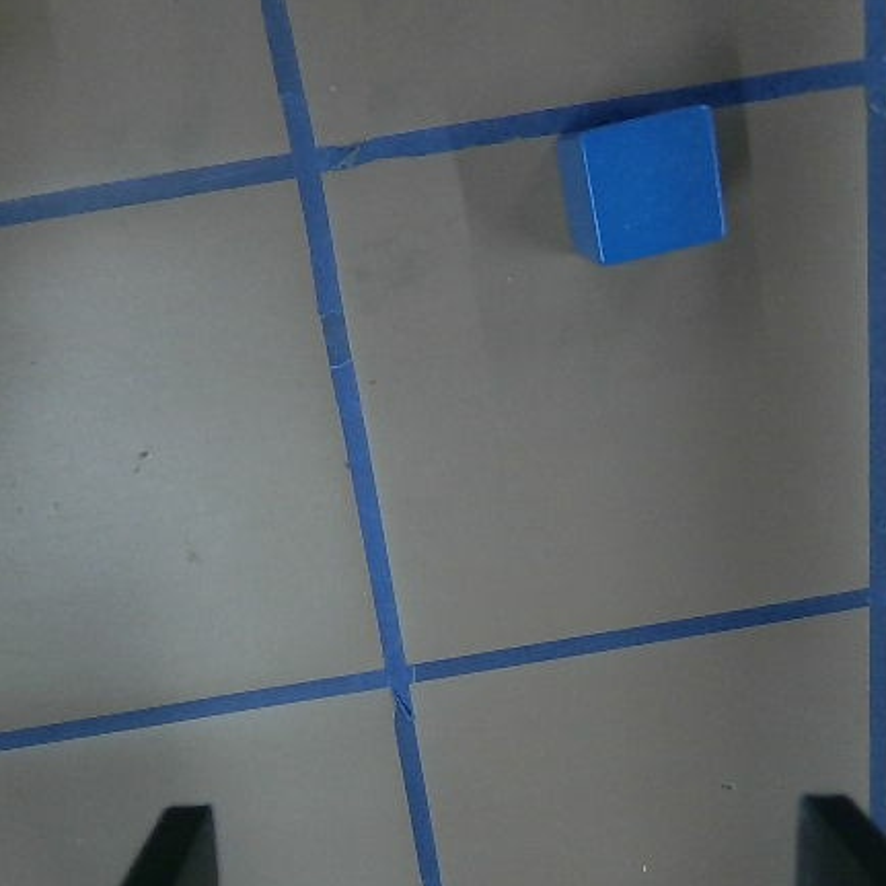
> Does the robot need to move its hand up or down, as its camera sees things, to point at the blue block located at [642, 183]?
up
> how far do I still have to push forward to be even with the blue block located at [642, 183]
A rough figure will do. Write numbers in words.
twenty-one centimetres
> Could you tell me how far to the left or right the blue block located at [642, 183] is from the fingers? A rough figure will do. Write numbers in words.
right: seven centimetres
